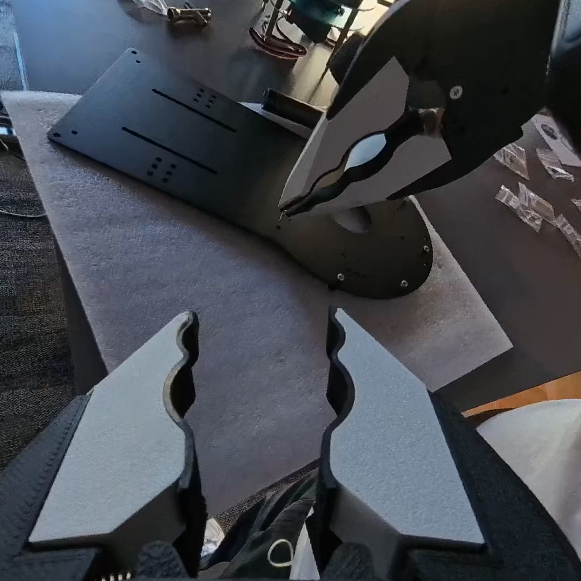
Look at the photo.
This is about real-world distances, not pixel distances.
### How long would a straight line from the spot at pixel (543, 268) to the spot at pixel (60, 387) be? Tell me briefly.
About 1.204 m.

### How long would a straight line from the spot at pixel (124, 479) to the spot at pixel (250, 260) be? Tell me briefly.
About 0.199 m.

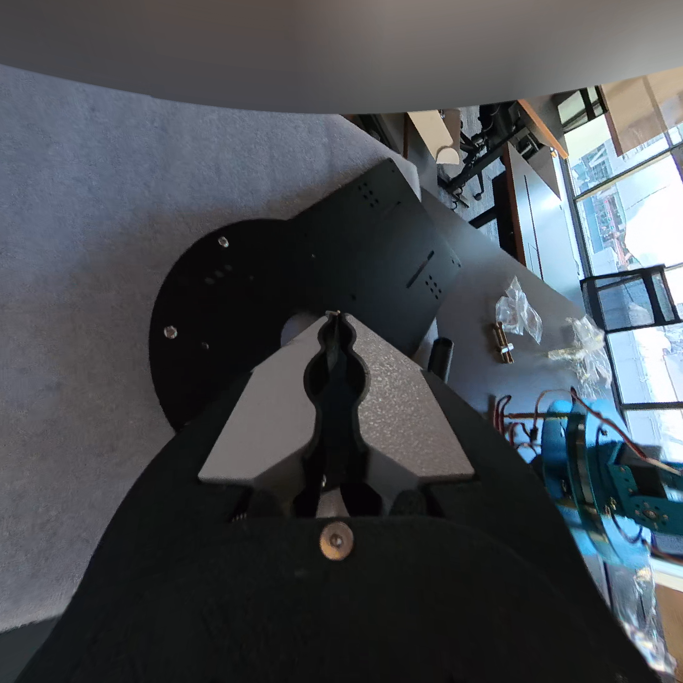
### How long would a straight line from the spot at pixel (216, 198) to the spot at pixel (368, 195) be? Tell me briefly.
About 0.124 m.

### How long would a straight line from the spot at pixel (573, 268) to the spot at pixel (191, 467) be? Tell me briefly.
About 2.428 m.

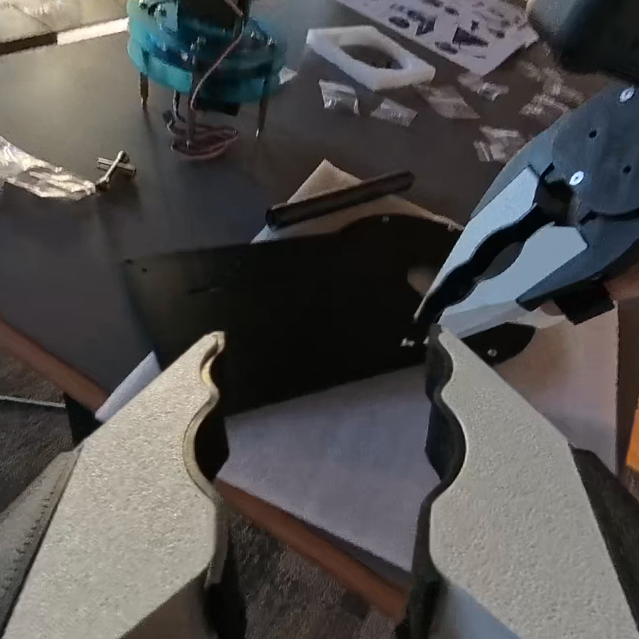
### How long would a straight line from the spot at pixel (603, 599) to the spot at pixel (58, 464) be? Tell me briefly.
About 0.084 m.

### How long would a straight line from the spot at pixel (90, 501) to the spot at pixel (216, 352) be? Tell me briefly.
About 0.049 m.

